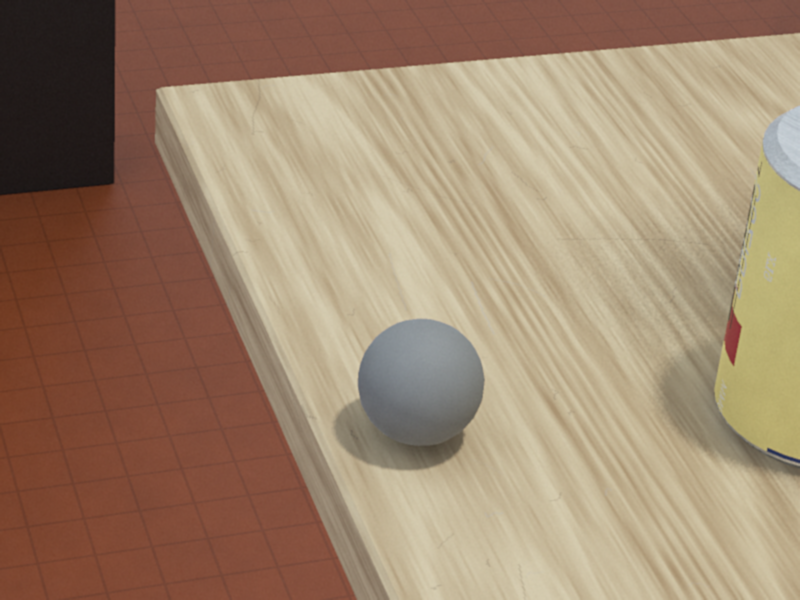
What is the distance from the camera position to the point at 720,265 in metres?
0.859

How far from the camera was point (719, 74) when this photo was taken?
3.249ft

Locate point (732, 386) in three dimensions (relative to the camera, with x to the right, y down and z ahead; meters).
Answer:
(0.114, 0.030, 0.759)

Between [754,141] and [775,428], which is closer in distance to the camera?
[775,428]

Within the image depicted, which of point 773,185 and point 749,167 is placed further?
point 749,167

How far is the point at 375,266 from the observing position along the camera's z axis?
0.839 metres

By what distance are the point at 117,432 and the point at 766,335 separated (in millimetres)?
1560

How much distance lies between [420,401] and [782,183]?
136mm

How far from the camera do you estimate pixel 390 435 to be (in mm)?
737

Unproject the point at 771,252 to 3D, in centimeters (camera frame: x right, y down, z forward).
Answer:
(12.1, -1.5, 72.2)

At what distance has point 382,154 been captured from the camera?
2.982 ft

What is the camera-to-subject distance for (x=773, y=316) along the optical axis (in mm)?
729

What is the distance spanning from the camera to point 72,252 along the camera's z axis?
2.501 metres

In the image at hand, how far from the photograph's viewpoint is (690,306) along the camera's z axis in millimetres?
833

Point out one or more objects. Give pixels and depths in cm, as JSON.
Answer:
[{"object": "ball", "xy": [421, 382], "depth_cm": 72.2}]

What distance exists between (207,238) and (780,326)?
25.4cm

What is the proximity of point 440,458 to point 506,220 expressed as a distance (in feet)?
0.515
